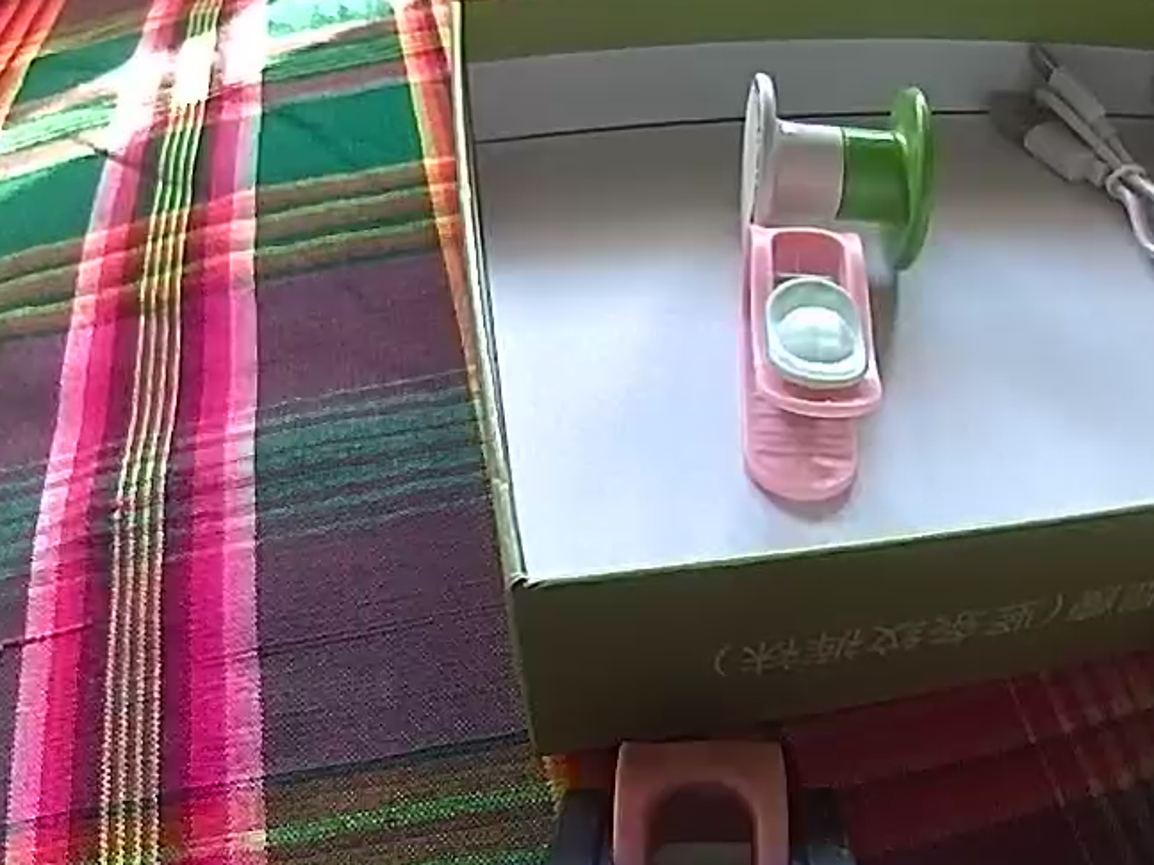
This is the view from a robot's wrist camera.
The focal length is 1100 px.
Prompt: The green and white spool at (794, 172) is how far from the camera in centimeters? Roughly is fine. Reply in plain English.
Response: The distance between the camera and the green and white spool at (794, 172) comes out to 18 cm.

